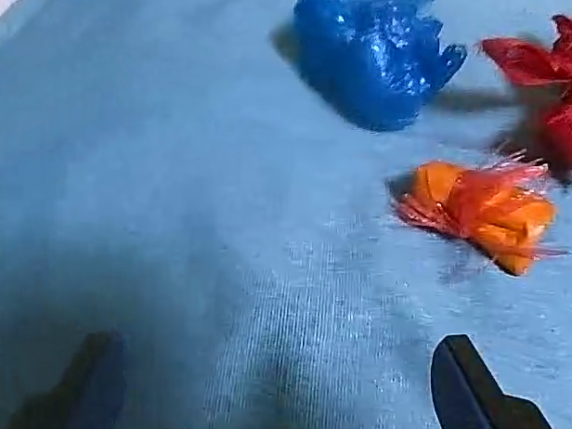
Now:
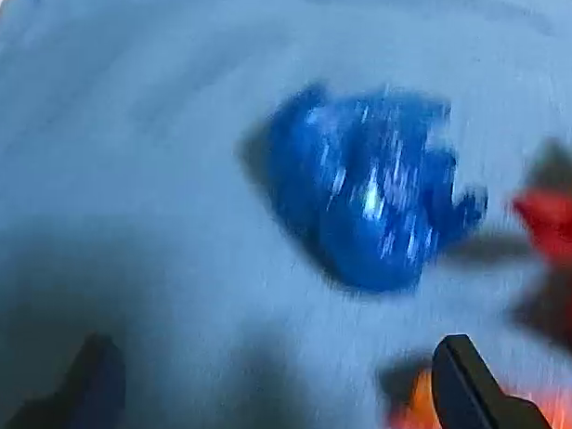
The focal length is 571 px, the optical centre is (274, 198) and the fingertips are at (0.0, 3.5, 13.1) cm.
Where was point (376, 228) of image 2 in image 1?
[381, 67]
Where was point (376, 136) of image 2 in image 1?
[379, 5]
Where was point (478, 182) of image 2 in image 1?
[460, 43]
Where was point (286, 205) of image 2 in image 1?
[310, 64]
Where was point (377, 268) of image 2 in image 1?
[383, 99]
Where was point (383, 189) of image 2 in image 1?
[385, 39]
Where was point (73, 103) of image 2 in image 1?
[129, 14]
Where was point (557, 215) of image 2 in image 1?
[520, 55]
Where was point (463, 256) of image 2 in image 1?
[453, 105]
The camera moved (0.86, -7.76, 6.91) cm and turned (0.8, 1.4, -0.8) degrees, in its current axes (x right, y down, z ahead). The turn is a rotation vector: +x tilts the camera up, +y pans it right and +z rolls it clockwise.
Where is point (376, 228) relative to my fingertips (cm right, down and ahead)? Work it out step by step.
Same point in image 1: (381, 67)
Lens distortion: small
Corrected for the turn = (381, 67) rotated by (-0.8, -1.4, 0.8) degrees = (368, 77)
Parallax in y = 77 - 228 = -151 px
Pixels from centre = 77 - 198 = -121 px
Depth = (focal length * move down - pixels from centre * move ahead) / parallax = (571 * (-7.76) - (-121) * 6.91) / (-151) = (-4430.96 - (-836.11)) / (-151) = -3594.85 / (-151) = 23.8 cm
Right of the camera = (x - centre x) * depth / focal length = (376 - 274) * 23.8 / 571 = 4.3 cm
Down from the camera = (y - centre y) * depth / focal length = (228 - 198) * 23.8 / 571 = 1.3 cm
Offset = (right, down, depth) - fingertips = (4.3, 1.3, 23.8) - (0.0, 3.5, 13.1) = (4.3, -2.2, 10.7) cm
Is that point where the fingertips would close? no
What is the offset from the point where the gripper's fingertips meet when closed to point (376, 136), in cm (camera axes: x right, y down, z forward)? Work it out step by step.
Same point in image 1: (379, 5)
Lens distortion: too large to triangulate
Depth by eye: about 24.4 cm
Right of the camera = (x - centre x) * depth / focal length = (376 - 274) * 24.4 / 571 = 4.4 cm
Down from the camera = (y - centre y) * depth / focal length = (136 - 198) * 24.4 / 571 = -2.6 cm
Offset = (right, down, depth) - fingertips = (4.4, -2.6, 24.4) - (0.0, 3.5, 13.1) = (4.4, -6.1, 11.3) cm
Is that point where the fingertips would close? no
